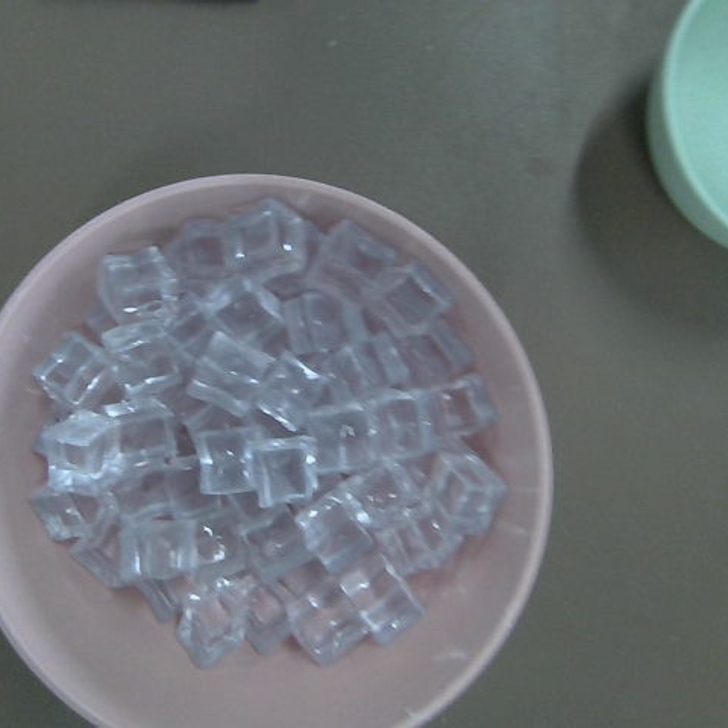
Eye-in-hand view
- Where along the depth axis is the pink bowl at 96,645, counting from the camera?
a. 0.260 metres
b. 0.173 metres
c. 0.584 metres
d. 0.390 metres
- a
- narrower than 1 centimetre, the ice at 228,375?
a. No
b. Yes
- a
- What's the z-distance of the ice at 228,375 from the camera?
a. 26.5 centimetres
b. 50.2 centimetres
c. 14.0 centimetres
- a
